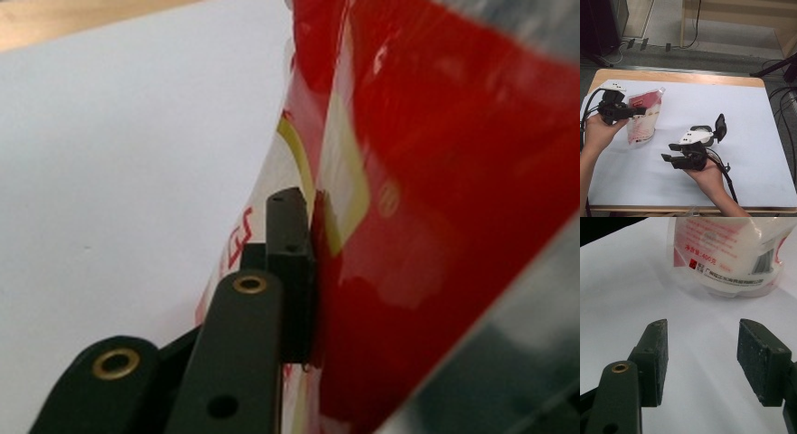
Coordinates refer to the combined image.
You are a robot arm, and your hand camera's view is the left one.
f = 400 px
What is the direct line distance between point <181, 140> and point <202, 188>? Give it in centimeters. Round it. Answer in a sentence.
The distance from point <181, 140> to point <202, 188> is 4 cm.
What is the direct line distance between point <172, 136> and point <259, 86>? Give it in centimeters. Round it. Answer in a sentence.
The distance from point <172, 136> to point <259, 86> is 10 cm.
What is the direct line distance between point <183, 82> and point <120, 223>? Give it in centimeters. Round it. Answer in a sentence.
The distance from point <183, 82> to point <120, 223> is 14 cm.
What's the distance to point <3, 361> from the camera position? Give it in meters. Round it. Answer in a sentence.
From where the picture was taken, point <3, 361> is about 0.18 m away.
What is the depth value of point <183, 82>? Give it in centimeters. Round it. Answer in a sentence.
Looking through the camera, point <183, 82> is about 31 cm away.
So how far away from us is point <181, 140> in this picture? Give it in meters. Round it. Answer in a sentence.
From the lens, point <181, 140> is about 0.28 m away.
